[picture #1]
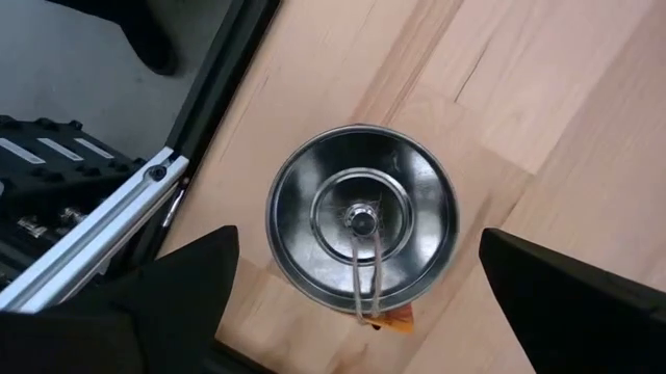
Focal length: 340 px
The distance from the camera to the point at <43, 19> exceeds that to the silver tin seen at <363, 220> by 77.7 centimeters.
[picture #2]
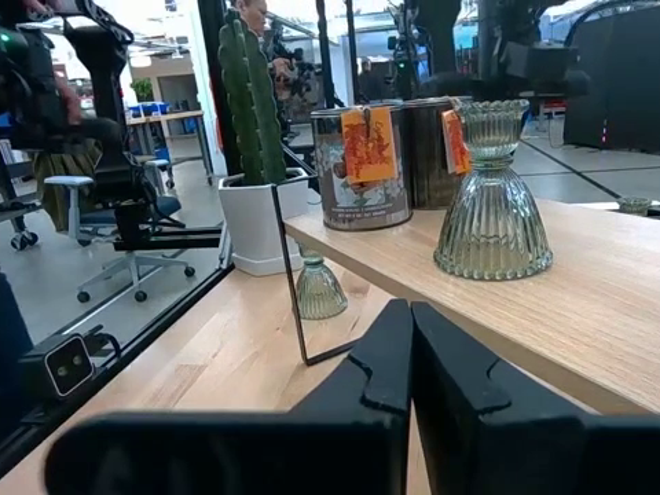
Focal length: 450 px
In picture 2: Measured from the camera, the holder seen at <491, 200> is 24.1 centimeters away.
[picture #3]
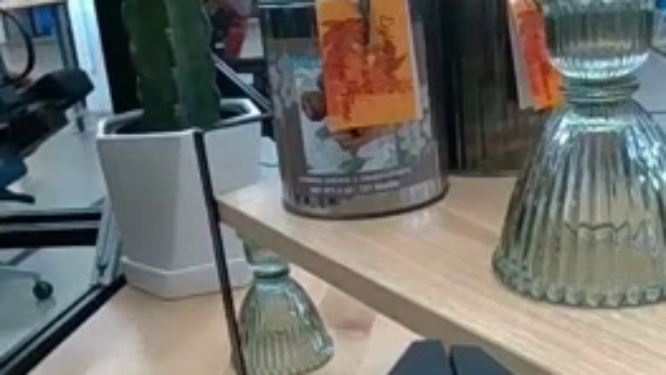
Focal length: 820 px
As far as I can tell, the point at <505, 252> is 26.8 centimeters from the camera.
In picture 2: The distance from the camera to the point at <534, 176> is 420.3 centimeters.
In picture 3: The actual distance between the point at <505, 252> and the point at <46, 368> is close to 41.4 centimeters.
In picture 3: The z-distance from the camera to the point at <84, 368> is 56.9 centimeters.
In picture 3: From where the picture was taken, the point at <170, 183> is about 65.4 centimeters away.
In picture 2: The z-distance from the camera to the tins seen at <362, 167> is 31.9 centimeters.
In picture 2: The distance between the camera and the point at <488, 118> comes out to 22.7 centimeters.
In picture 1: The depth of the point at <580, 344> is 7.0 centimeters.
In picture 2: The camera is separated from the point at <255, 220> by 66.3 centimeters.
